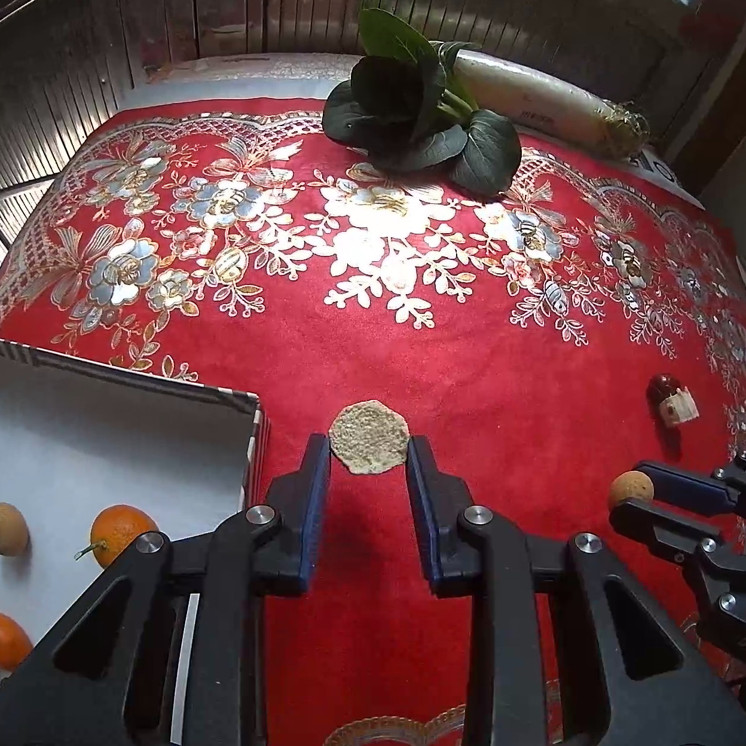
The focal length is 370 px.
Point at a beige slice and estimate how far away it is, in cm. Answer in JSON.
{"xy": [369, 434], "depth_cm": 12.0}
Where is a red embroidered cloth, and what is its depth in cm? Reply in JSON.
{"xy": [213, 242], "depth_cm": 20.0}
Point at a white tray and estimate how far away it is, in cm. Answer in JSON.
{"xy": [60, 437], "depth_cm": 13.8}
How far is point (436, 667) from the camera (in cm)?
12.2
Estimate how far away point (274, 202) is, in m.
0.22
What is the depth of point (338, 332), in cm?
18.6
